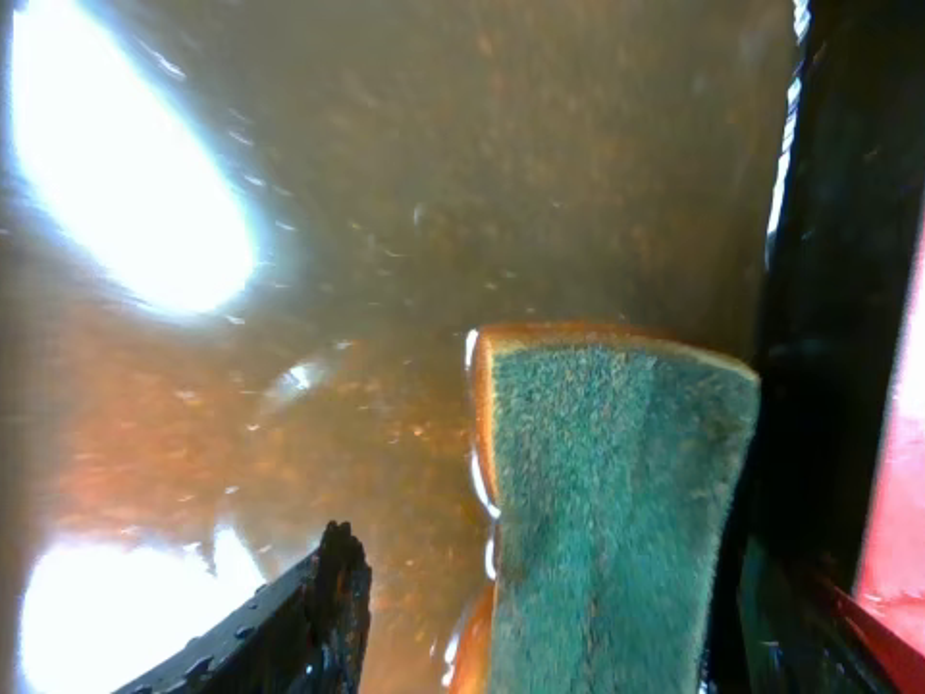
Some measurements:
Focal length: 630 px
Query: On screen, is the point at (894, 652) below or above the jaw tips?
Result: below
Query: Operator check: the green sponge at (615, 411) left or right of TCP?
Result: right
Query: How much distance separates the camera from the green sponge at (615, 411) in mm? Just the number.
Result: 115
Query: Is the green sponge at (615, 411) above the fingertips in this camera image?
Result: yes
